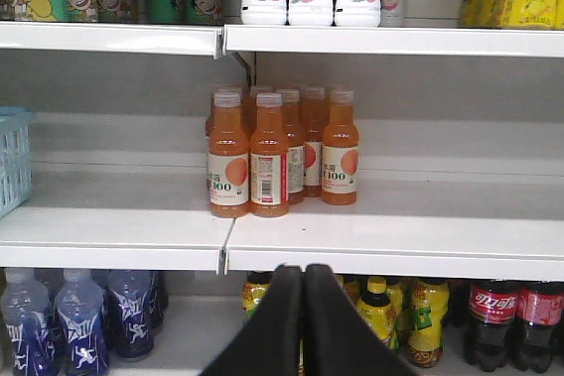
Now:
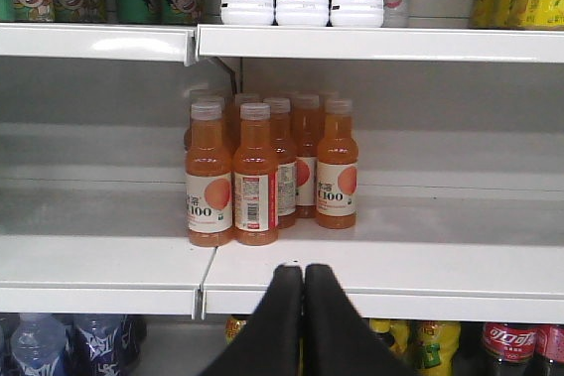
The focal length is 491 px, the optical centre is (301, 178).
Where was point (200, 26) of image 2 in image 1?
[226, 26]
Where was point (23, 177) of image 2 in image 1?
[60, 161]
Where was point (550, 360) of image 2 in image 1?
[529, 323]
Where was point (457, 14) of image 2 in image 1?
[446, 15]
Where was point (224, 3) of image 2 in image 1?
[245, 6]
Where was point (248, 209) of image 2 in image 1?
[263, 185]
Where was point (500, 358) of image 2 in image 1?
[485, 321]
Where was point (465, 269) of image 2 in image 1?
[450, 236]
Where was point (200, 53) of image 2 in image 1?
[226, 48]
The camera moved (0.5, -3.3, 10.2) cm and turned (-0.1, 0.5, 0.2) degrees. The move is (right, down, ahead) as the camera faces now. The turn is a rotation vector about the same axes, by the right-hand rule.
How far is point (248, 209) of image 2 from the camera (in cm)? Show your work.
Same point in image 1: (263, 185)
Lens distortion: small
Corrected for the turn = (263, 185) rotated by (0.1, -0.5, -0.2) degrees = (259, 184)
Disparity in y = 184 - 209 = -25 px
Pixels from centre = 184 - 178 = 6 px
Depth = (focal length * move down - pixels from centre * move ahead) / disparity = (491 * (-3.3) - 6 * 10.2) / (-25) = (-1620.3 - 61.2) / (-25) = -1681.5 / (-25) = 67.3 cm
